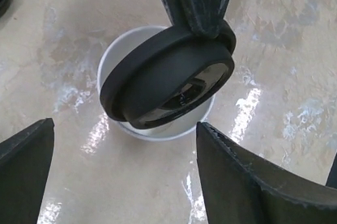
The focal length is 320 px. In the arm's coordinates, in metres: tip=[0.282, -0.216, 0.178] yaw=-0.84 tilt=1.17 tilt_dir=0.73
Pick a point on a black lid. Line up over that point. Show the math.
Black lid: pixel (164, 80)
Spot straight below the gripper: (130, 158)
Offset right in the image ≈ 0.020 m
Offset up in the image ≈ 0.024 m
Image right, in the arm's axes = (cos(yaw), sin(yaw)) = (cos(-0.84), sin(-0.84)) = (0.667, -0.745)
Image up, in the arm's axes = (-sin(yaw), cos(yaw)) = (0.745, 0.667)
Move = offset right × image right + offset up × image up = 0.020 × (0.667, -0.745) + 0.024 × (0.745, 0.667) = (0.031, 0.001) m
Goal = tip + move = (0.282, -0.216) + (0.031, 0.001) = (0.313, -0.215) m
Distance to move = √(0.031² + 0.001²) = 0.031 m
Lined up before moving (within 0.02 m)? 0.031 ≥ 0.02, so no
